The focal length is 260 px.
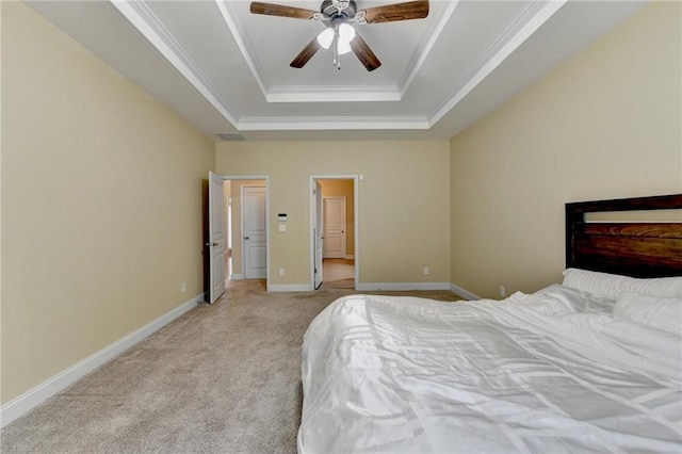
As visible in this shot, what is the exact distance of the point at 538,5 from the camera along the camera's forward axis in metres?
1.86

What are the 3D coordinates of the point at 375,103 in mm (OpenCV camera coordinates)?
(461, -1639, 3498)

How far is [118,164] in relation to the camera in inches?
98.0

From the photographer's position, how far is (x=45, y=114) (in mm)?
1836

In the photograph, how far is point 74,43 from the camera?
204 cm

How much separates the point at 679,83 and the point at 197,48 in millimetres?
3466

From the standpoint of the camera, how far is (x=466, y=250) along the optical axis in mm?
4039

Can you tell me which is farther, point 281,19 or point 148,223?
point 148,223

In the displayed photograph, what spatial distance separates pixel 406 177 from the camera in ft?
14.9

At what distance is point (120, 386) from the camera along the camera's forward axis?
1.94 m

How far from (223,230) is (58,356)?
268 cm

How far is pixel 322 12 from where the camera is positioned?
2.04 metres

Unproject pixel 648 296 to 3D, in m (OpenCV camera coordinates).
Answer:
(1.49, 0.34, 1.28)

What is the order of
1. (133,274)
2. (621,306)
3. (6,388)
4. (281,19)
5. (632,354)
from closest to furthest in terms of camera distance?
(632,354) → (621,306) → (6,388) → (281,19) → (133,274)

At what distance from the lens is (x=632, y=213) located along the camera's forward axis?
181 centimetres

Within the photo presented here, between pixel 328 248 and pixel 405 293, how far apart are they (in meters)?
4.73

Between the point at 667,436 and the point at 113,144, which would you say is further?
the point at 113,144

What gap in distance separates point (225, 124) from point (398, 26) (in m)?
2.60

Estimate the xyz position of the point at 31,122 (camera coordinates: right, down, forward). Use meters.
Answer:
(-2.06, -0.70, 1.75)

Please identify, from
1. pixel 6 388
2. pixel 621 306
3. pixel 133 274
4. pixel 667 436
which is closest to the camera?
pixel 667 436

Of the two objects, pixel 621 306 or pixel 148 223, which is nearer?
pixel 621 306

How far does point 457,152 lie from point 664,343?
364 cm

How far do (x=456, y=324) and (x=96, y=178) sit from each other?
3020mm
